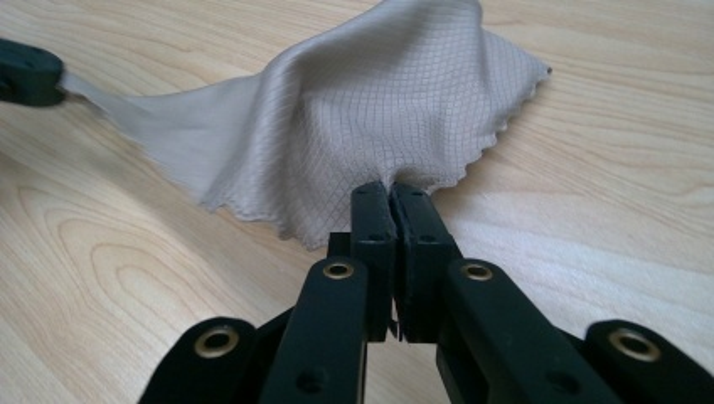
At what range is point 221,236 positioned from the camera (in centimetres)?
17.2

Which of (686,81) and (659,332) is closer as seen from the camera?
(659,332)

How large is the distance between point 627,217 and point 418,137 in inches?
3.55

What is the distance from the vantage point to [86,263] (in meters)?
0.178

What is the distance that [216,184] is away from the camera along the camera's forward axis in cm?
16.3

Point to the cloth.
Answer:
(354,127)

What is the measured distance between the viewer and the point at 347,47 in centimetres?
15.2

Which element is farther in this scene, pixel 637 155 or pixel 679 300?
pixel 637 155

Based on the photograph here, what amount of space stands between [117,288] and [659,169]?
0.246 meters

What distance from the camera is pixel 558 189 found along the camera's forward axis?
157mm

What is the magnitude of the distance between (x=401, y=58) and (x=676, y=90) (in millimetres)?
130

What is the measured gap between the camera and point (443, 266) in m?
0.079

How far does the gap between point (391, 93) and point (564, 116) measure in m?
0.084

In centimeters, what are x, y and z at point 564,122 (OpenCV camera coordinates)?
(9.8, -3.8, 17.2)

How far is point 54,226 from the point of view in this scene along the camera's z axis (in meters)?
0.192

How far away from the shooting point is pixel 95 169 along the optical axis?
207 mm

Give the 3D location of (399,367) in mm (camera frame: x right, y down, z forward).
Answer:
(16, 61, 134)

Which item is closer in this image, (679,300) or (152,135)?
(679,300)
